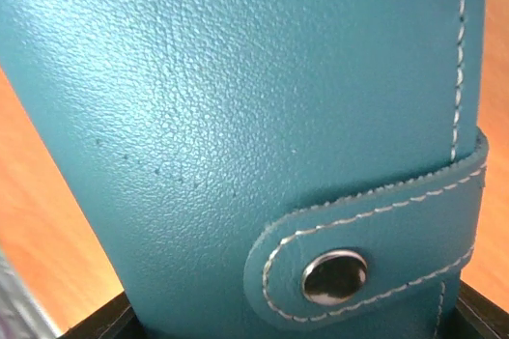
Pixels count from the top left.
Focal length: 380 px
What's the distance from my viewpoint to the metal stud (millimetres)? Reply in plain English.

Its depth is about 57 mm.

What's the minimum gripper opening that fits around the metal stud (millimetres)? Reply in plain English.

Around 10 mm across.

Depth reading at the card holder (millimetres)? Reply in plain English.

Its depth is about 50 mm.

